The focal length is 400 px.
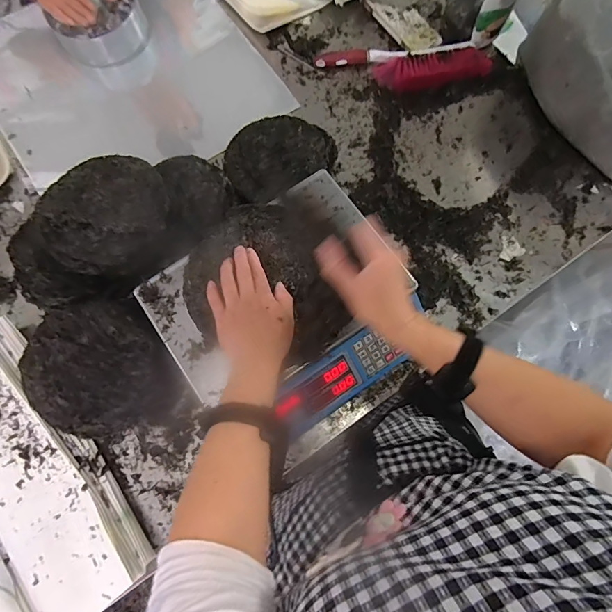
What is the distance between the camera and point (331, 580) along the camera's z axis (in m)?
0.228

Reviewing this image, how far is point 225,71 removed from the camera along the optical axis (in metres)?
0.973

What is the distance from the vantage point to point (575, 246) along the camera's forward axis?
0.801 meters

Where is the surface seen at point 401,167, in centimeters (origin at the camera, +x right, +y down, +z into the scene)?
(20.0, -29.0, 84.5)

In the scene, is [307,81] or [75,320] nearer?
[75,320]

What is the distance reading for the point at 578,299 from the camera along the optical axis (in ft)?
3.483

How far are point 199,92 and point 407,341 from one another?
907 millimetres

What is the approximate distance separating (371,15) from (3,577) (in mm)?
1313

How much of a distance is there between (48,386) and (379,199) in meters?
0.670

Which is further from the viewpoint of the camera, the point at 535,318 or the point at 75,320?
the point at 535,318

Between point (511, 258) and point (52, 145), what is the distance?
0.985 metres

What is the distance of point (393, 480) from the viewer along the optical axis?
1.347 feet

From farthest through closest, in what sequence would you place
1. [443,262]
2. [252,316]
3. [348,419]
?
[443,262] > [348,419] > [252,316]

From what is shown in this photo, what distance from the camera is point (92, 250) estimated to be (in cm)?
66.2

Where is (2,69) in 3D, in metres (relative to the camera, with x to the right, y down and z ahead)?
(-0.700, -0.546, 0.932)

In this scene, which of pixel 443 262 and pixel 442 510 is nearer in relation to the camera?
pixel 442 510

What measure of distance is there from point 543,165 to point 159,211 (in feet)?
2.524

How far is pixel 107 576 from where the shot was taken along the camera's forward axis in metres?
0.632

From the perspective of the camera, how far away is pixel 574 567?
0.631 feet

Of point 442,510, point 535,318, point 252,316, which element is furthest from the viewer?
point 535,318

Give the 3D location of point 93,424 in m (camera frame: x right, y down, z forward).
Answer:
(-0.325, 0.181, 0.618)

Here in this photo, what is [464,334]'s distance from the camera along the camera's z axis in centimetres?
41.7

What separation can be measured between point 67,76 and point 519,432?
1.143 meters
